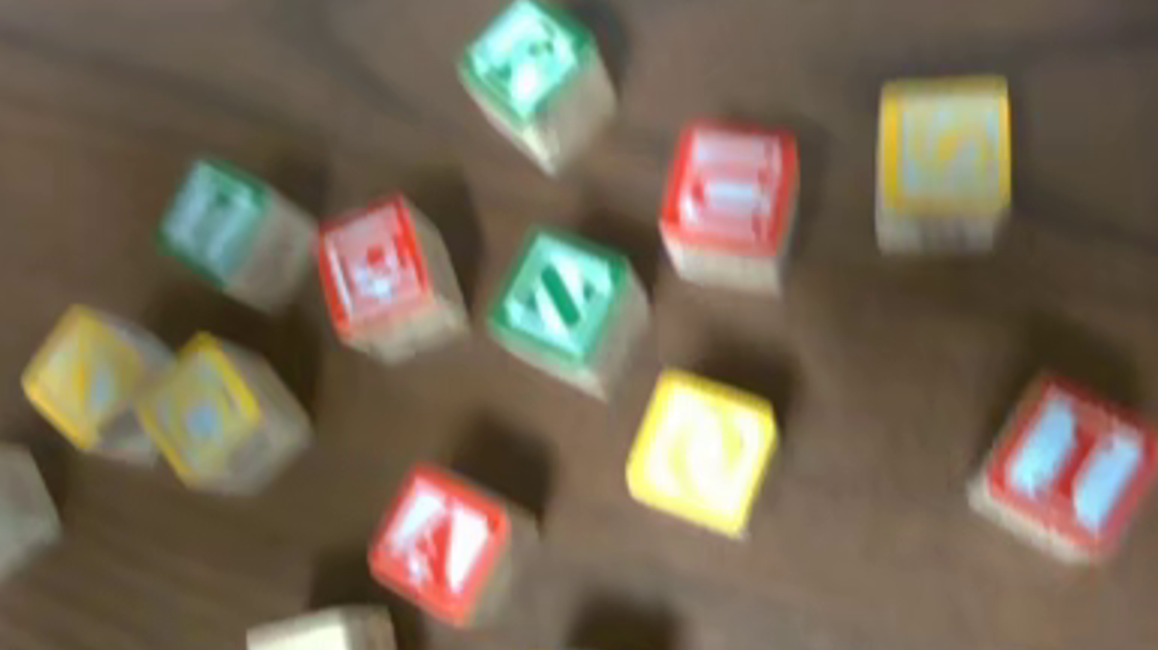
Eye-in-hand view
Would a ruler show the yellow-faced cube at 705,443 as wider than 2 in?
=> No
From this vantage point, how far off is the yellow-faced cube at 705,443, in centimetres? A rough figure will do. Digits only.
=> 24
